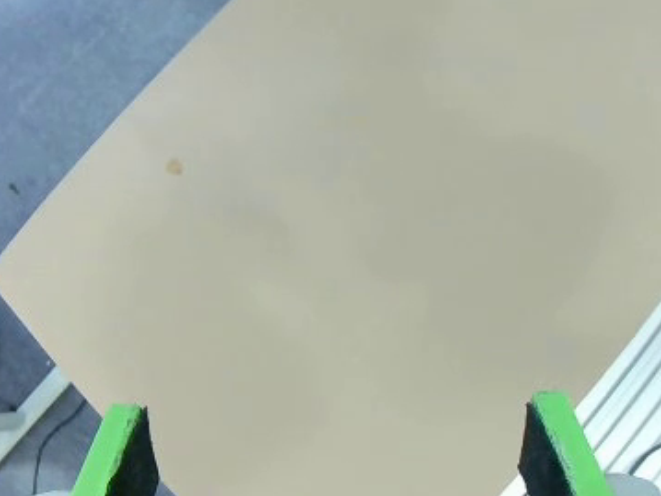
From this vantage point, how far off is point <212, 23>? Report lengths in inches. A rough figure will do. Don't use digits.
thirty inches
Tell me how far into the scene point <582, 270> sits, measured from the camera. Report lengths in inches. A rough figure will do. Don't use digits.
twenty-six inches
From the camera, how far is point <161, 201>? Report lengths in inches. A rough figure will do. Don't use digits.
twenty-nine inches
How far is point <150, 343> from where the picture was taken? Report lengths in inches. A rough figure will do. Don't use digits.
twenty-eight inches
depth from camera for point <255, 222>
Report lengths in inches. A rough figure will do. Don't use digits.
twenty-eight inches
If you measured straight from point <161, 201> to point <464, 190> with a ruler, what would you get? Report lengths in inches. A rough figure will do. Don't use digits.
thirteen inches
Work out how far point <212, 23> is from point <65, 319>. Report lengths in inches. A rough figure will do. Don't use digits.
fifteen inches
